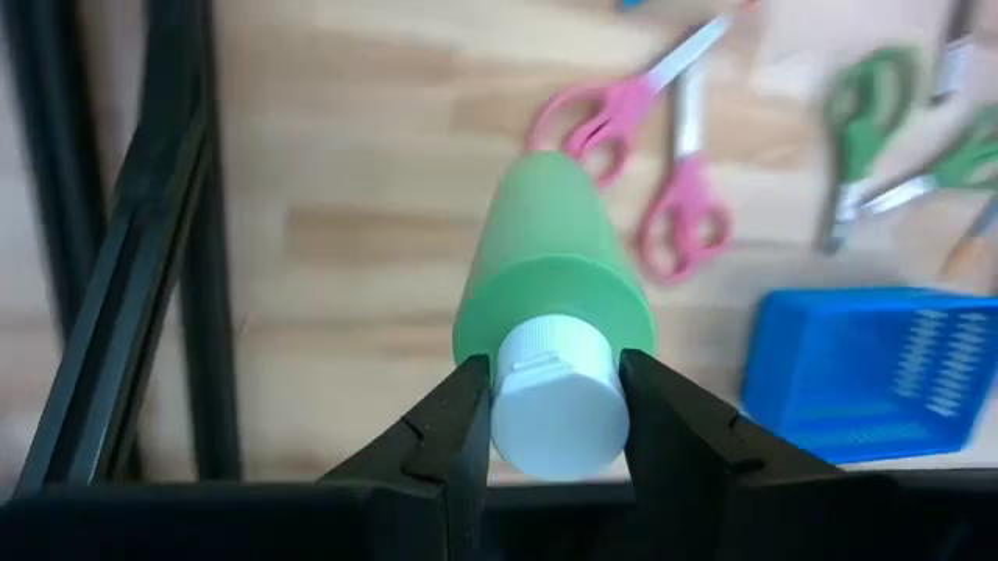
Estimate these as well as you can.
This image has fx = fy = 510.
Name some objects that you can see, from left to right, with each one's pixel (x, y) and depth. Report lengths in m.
pink scissors: [624, 103], 0.279 m
pink scissors: [702, 228], 0.322 m
blue plastic basket: [855, 374], 0.389 m
green scissors: [870, 100], 0.305 m

